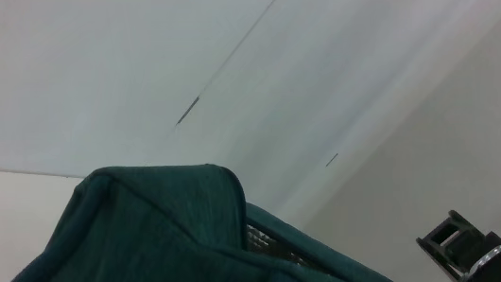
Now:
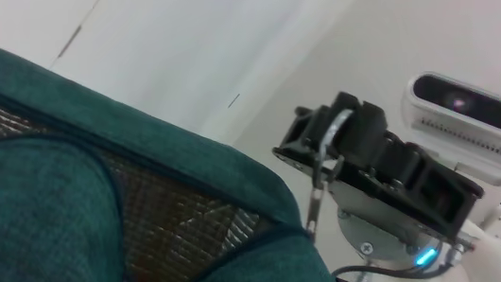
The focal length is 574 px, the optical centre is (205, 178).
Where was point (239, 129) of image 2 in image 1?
[335, 187]
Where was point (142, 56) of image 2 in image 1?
[248, 121]
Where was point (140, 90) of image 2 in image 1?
[244, 151]
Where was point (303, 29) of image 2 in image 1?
[404, 93]
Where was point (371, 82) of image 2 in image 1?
[474, 146]
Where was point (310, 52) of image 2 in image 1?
[410, 114]
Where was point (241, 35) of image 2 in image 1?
[341, 100]
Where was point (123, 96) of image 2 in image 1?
[228, 156]
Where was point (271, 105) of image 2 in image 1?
[369, 165]
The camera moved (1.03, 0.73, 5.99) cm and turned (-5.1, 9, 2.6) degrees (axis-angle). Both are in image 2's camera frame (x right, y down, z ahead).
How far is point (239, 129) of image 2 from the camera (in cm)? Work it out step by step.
Match in image 1: (335, 187)
Lens distortion: small
Without the rotation = (335, 187) rotated by (5.1, -9, -2.6) degrees = (242, 132)
Disparity in x = 242 - 239 = 3 px, too small to triangulate
Estimated depth ~ 172.2 cm
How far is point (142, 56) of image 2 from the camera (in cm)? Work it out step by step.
Match in image 1: (248, 121)
Lens distortion: small
Without the rotation = (248, 121) rotated by (5.1, -9, -2.6) degrees = (154, 69)
Disparity in y = 69 - 56 = 13 px
Pixels from centre = 69 - 178 = -109 px
Depth = (focal length * move down - pixels from centre * move ahead) / disparity = (574 * 0.73 - (-109) * 5.99) / 13 = (419.02 - (-652.91)) / 13 = 1071.93 / 13 = 82.5 cm
